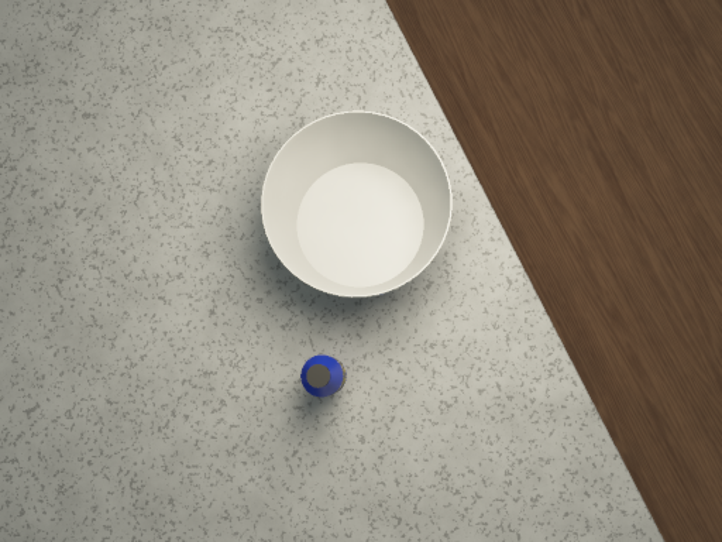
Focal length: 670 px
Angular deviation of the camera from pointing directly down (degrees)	9°
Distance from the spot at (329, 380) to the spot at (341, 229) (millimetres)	267mm
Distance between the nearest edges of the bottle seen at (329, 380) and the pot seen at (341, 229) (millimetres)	81mm
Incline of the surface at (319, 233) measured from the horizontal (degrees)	0°
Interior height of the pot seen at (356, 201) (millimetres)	136mm
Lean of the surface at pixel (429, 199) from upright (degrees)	17°
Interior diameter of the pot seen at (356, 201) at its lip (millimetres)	252mm
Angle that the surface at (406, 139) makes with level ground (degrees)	83°
